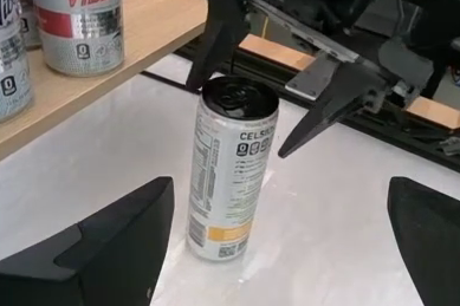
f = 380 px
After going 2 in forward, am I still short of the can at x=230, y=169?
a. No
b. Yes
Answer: b
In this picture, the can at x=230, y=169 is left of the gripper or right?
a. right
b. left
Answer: b
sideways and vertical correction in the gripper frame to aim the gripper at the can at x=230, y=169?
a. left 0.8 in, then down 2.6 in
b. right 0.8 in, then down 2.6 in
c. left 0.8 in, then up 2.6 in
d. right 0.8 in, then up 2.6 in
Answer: a
